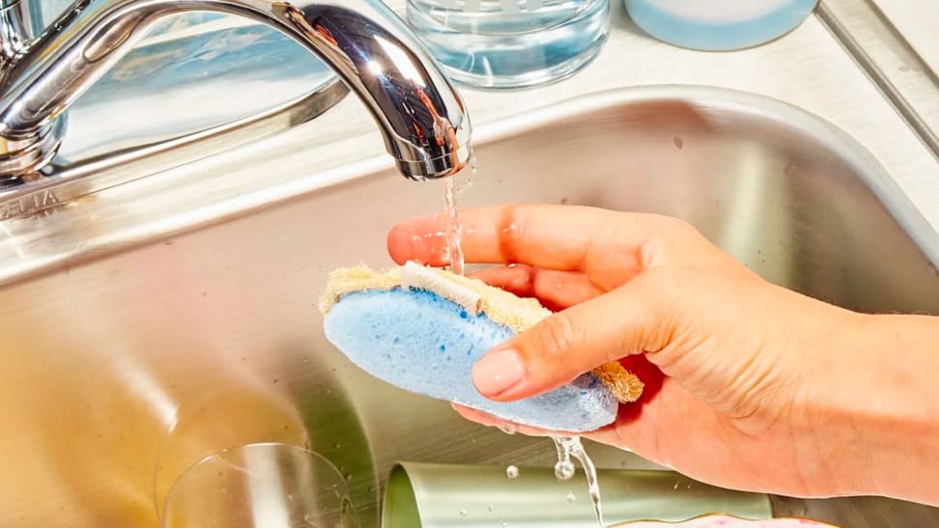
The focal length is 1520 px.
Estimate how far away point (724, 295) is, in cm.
52.2
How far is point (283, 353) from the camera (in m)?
0.62
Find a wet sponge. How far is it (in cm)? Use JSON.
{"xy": [448, 345], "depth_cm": 52.2}
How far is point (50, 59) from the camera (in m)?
0.51
